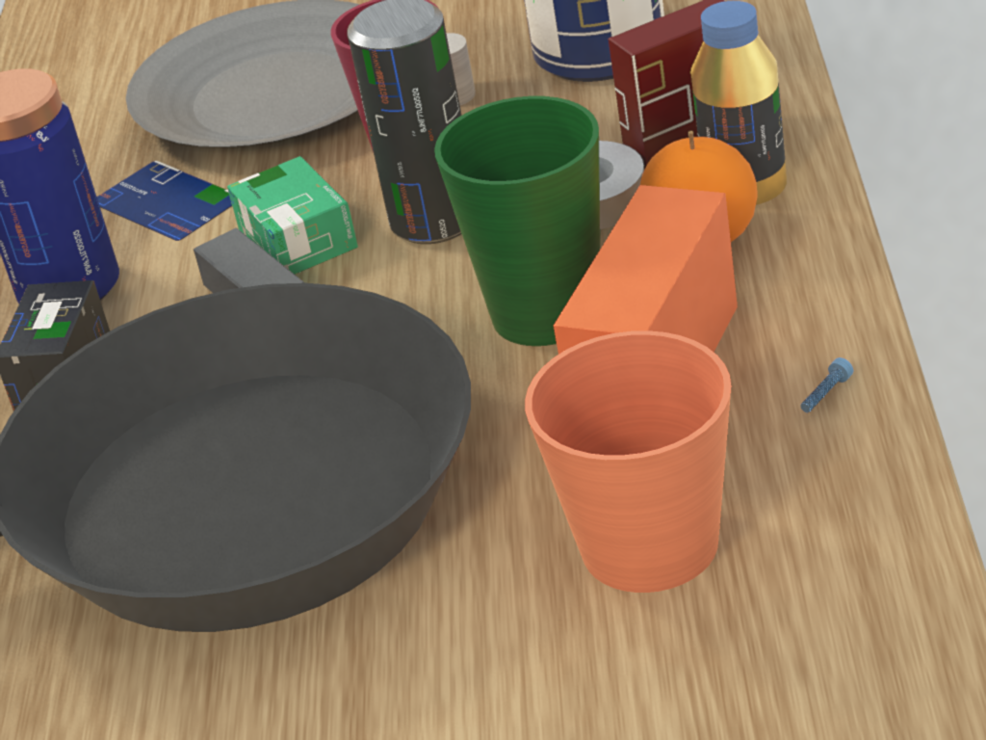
How far from the camera would you say the bolt at (836, 375) is, in m? -> Around 1.068 metres
How far from the camera would you say the box at (294, 215) is, in m? -> Around 1.219 metres
How far from the camera would you say the can at (407, 112) is, in m? -> Around 1.175 metres
How far from the camera would you say pixel (714, 132) is, in m? -> Around 1.190 metres
How far from the camera would you say pixel (46, 545) is, in m? -> Around 1.040 metres
How far from the camera would you say pixel (333, 94) is, in m? -> Around 1.381 metres
